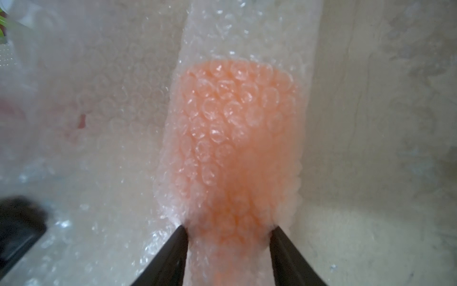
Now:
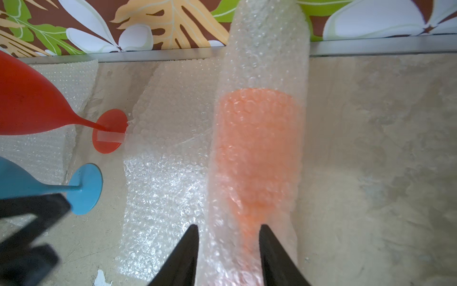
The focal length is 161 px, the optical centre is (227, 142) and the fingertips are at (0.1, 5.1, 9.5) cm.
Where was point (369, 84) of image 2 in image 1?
[406, 21]
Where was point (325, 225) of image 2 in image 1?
[356, 220]
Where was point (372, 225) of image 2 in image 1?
[422, 215]
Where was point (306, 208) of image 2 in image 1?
[328, 200]
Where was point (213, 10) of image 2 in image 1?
out of view
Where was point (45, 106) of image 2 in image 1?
out of view
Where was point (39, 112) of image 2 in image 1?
out of view
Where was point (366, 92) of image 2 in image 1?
[403, 34]
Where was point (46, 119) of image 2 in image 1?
out of view
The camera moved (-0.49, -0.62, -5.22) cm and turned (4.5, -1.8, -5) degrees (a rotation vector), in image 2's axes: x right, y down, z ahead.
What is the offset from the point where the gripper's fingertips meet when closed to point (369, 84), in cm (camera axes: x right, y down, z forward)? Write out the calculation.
Same point in image 1: (406, 21)
Lens distortion: small
Without the rotation = (406, 21) rotated by (-4.5, 1.8, 5) degrees = (417, 51)
Shift in x = 417 - 369 = 48 px
Pixels from centre = 417 - 227 = 190 px
Depth = (focal length × move right - pixels from centre × move ahead) / shift = (161 × (-0.49) - 190 × (-5.22)) / 48 = (-78.89 - (-991.8)) / 48 = 912.91 / 48 = 19.0 cm
Right of the camera ≈ 16.9 cm
Down from the camera ≈ -6.4 cm
From the fingertips = (right, down, depth) - fingertips = (16.9, -6.4, 19.0) - (0.1, 5.1, 9.5) = (16.8, -11.5, 9.5) cm
If I closed now, would that point be between the fingertips? no
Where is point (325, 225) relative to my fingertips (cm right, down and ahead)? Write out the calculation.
Same point in image 1: (356, 220)
Lens distortion: small
Without the rotation = (356, 220) rotated by (-4.5, 1.8, 5) degrees = (362, 251)
Shift in x = 362 - 325 = 37 px
Pixels from centre = 362 - 227 = 135 px
Depth = (focal length × move right - pixels from centre × move ahead) / shift = (161 × (-0.49) - 135 × (-5.22)) / 37 = (-78.89 - (-704.7)) / 37 = 625.81 / 37 = 16.9 cm
Right of the camera ≈ 10.4 cm
Down from the camera ≈ 8.1 cm
From the fingertips = (right, down, depth) - fingertips = (10.4, 8.1, 16.9) - (0.1, 5.1, 9.5) = (10.3, 3.0, 7.4) cm
If I closed now, would that point be between the fingertips? no
